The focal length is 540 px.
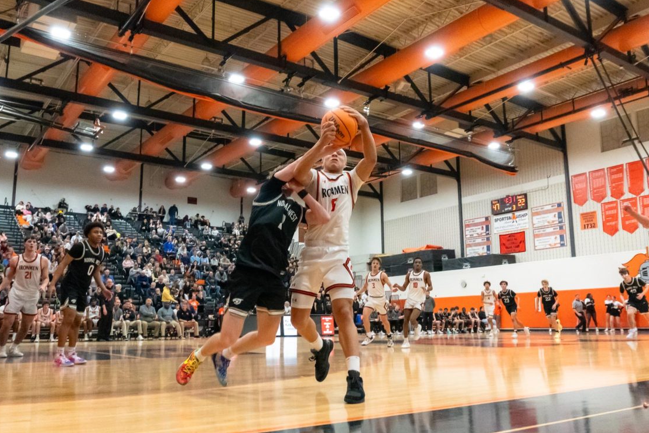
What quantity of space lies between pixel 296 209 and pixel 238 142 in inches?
785

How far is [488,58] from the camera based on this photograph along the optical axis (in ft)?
58.3

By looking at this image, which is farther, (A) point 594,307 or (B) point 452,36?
(A) point 594,307

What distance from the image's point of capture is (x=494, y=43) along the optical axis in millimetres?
16814

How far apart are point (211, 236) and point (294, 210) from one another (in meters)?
25.1

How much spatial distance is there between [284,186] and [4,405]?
8.08ft

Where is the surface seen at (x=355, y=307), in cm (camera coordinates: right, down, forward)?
(123, 362, 2165)

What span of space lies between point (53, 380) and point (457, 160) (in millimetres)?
25370

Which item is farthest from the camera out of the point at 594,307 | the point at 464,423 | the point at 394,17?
the point at 594,307

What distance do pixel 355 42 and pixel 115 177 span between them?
16.7m

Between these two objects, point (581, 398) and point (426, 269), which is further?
point (426, 269)

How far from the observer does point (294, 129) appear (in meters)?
21.4

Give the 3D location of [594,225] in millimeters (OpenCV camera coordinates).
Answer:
(11258, 391, 22623)

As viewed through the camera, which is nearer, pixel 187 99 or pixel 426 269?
pixel 187 99

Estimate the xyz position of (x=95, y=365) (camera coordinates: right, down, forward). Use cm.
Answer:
(-299, 194, 708)

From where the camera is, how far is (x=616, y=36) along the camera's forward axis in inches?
569

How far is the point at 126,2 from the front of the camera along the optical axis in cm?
1390

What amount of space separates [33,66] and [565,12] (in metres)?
17.2

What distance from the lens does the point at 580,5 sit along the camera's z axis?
48.9 feet

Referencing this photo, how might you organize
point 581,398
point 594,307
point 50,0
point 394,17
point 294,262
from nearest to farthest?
point 581,398 → point 50,0 → point 394,17 → point 594,307 → point 294,262

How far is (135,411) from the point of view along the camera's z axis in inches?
133

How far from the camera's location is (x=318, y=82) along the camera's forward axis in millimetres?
15765

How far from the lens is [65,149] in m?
22.9
